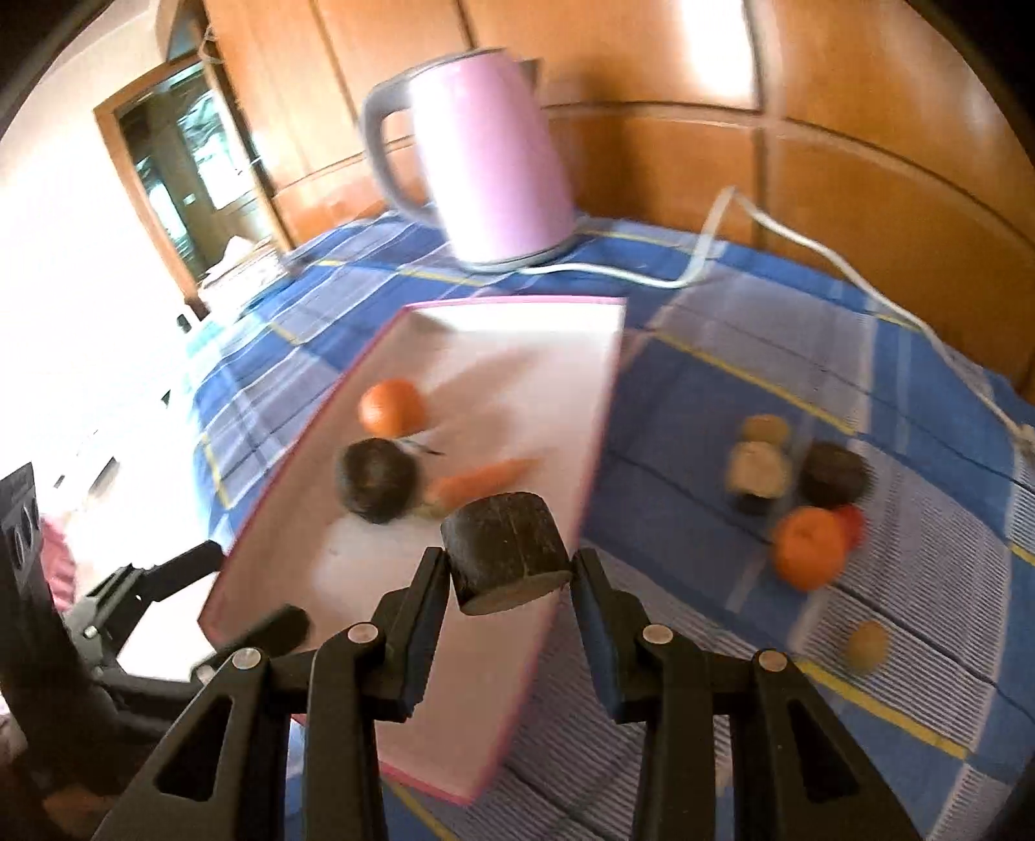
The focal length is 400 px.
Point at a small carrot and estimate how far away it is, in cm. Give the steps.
Location: (482, 479)
Edge pixels: (428, 501), (537, 460)
Span in pixels = sqrt((537 - 428)**2 + (501 - 460)**2) = 116 px
True span ~ 6.3 cm
Distance from the camera = focal length * true span / span in pixels = 400 * 6.3 / 116 = 21.7 cm
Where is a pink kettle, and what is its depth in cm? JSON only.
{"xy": [479, 156], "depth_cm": 29.1}
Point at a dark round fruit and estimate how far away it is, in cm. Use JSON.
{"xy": [377, 479], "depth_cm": 20.3}
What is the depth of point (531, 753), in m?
0.128
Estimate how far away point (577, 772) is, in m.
0.119
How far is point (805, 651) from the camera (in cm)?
12.6
